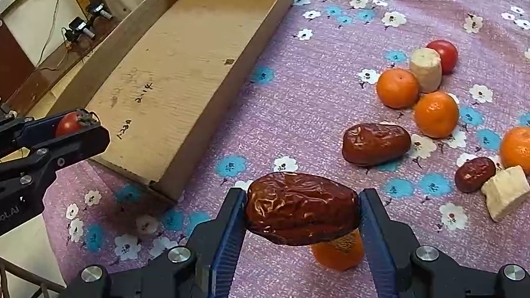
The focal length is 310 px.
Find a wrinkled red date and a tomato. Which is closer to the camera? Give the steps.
Wrinkled red date: at (293, 209), depth ≈ 10.4 cm
Tomato: at (448, 53), depth ≈ 24.5 cm
Compare the depths: 10.4 < 24.5
Answer: wrinkled red date
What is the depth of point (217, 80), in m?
0.299
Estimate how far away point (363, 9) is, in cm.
34.5
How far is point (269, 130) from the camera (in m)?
0.251
